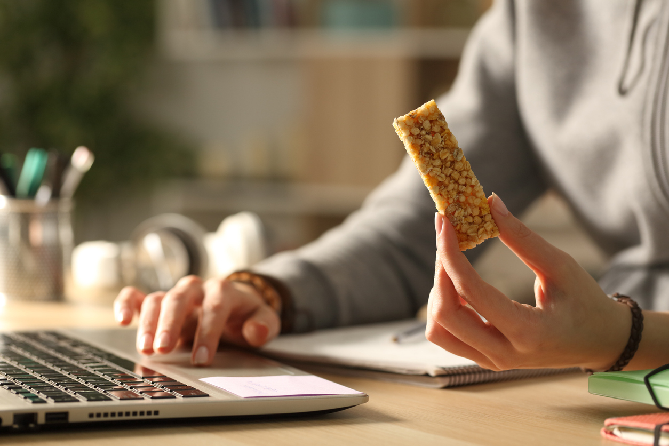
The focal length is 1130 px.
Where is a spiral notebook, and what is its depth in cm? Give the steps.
Position in the image: (387, 357)
Opposite edges: (269, 343), (576, 370)
Apparent span = √((576 − 269)² + (370 − 343)²) = 308 px
Actual span ≈ 23.4 cm
Depth = focal length × actual span / apparent span = 1130 × 23.4 / 308 = 85.9 cm
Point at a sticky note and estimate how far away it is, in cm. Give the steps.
Position in the image: (278, 385)
Opposite edges: (200, 379), (362, 392)
Apparent span = √((362 − 200)² + (392 − 379)²) = 163 px
Actual span ≈ 10.7 cm
Depth = focal length × actual span / apparent span = 1130 × 10.7 / 163 = 74.2 cm
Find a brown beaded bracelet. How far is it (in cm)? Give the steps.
Position in the image: (632, 334)
Opposite edges: (619, 370), (634, 301)
Apparent span = √((634 − 619)² + (370 − 301)²) = 71 px
Actual span ≈ 4.8 cm
Depth = focal length × actual span / apparent span = 1130 × 4.8 / 71 = 76.4 cm
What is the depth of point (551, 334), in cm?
72.6
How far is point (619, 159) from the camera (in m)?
1.01
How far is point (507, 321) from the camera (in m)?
0.71
